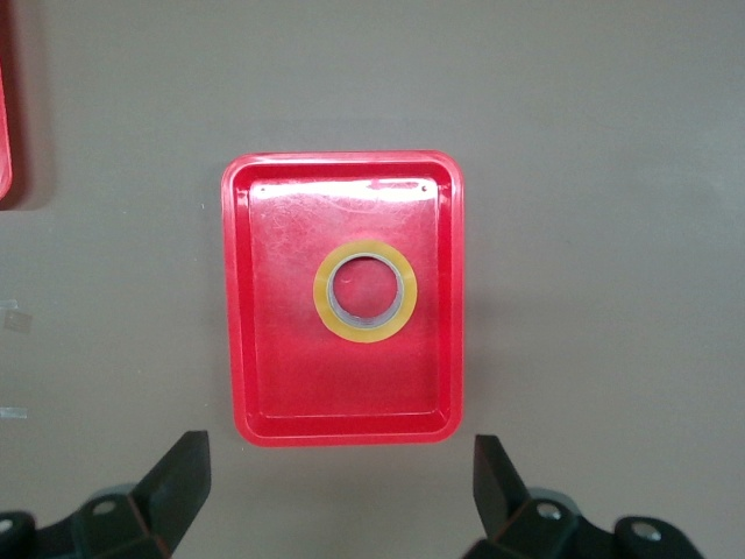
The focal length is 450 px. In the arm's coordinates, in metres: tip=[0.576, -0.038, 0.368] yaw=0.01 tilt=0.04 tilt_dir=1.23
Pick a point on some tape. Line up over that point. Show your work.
Tape: at (355, 328)
Spot straight below the gripper: (359, 307)
Offset right in the picture ~ -0.003 m
Offset up in the picture ~ -0.016 m
Picture right, in the arm's axes = (cos(yaw), sin(yaw)) = (cos(0.01), sin(0.01)) = (1.000, 0.010)
Picture up, in the arm's axes = (-sin(yaw), cos(yaw)) = (-0.010, 1.000)
Move = offset right * picture right + offset up * picture up = -0.003 * (1.000, 0.010) + (-0.016) * (-0.010, 1.000) = (-0.003, -0.016) m
Target = tip + move = (0.576, -0.038) + (-0.003, -0.016) = (0.573, -0.054) m
Distance to move = sqrt((-0.003)**2 + (-0.016)**2) = 0.016 m
Lined up already (within 0.02 m)? 0.016 < 0.02, so yes
